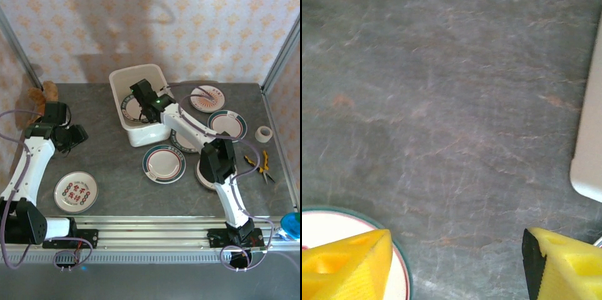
Q1. Compare the depth of the countertop located at column 429, row 125 and the spot at pixel column 538, row 166. Which is farther?
A1. The spot at pixel column 538, row 166

Q2. Compare the depth of the spot at pixel column 478, row 99 and the spot at pixel column 312, row 146. Which is farther?
A2. The spot at pixel column 478, row 99

Q3. More than 0.1 metres between the camera and the spot at pixel column 362, row 185? Answer yes or no.
A3. Yes

Q4. Quick sanity check: the spot at pixel column 440, row 17 more than 0.49 metres out from the camera? Answer yes or no.
A4. No

Q5. What distance separates the spot at pixel column 478, row 99 from the countertop located at column 429, row 125?
A5. 0.062 metres

Q6. Is the spot at pixel column 374, row 63 at less than 0.11 metres from the camera? Answer yes or no.
A6. No

Q7. how far away is the spot at pixel column 364, row 133 from the camera in this shot
A7. 0.241 metres

Q8. If you stretched a string from the spot at pixel column 538, row 166 straight to the spot at pixel column 374, row 63, how long would it be?
A8. 0.217 metres

